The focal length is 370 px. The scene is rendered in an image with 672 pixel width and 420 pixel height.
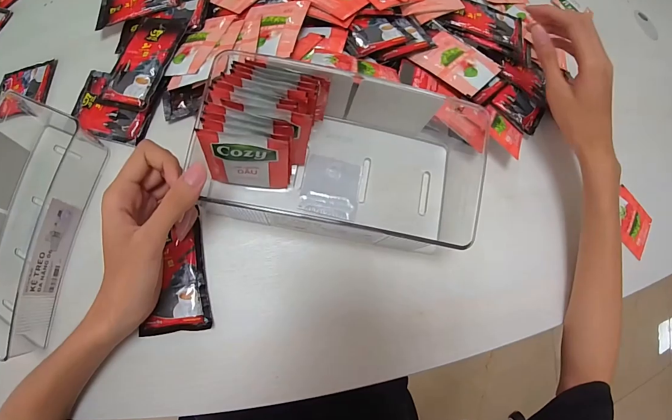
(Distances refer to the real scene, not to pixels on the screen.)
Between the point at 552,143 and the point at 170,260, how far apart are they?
392 mm

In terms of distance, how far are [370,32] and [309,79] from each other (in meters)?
0.120

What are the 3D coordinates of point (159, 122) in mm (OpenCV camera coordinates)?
(-164, -83, 309)

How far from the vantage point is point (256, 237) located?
29.8 centimetres

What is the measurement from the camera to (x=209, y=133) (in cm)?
24.3

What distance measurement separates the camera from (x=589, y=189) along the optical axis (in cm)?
28.0

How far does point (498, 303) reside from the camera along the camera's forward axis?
1.029 ft

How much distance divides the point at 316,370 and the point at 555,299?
24.9cm

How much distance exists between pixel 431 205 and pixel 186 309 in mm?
227

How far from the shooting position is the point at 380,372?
29.2cm

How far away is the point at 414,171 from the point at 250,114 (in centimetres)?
15.6

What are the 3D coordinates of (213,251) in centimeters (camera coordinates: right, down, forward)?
(-10.0, 3.3, 29.0)

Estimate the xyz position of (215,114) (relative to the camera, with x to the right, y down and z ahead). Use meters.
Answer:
(-0.084, -0.067, 0.241)

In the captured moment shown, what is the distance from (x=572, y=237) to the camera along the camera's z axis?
1.105ft

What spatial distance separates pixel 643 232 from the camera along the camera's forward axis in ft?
1.138

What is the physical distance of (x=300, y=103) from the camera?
10.00 inches

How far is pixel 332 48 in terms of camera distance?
315 millimetres
